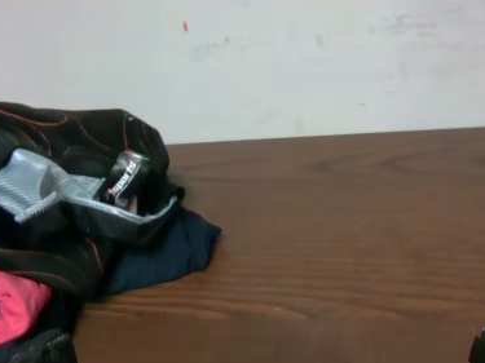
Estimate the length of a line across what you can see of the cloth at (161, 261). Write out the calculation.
Real size ~ 10.3 cm
Endpoints: (118, 292), (213, 225)
Size in the image = sqrt((213 - 118)**2 + (292 - 225)**2) = 116 px
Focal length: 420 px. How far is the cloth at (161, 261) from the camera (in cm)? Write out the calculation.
Distance = focal length * real size / size in the image = 420 * 10.3 / 116 = 37.3 cm
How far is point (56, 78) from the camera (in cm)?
61.1
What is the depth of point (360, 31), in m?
0.540
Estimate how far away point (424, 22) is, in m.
0.527
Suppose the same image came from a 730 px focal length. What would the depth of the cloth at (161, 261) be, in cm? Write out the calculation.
Distance = focal length * real size / size in the image = 730 * 10.3 / 116 = 64.8 cm
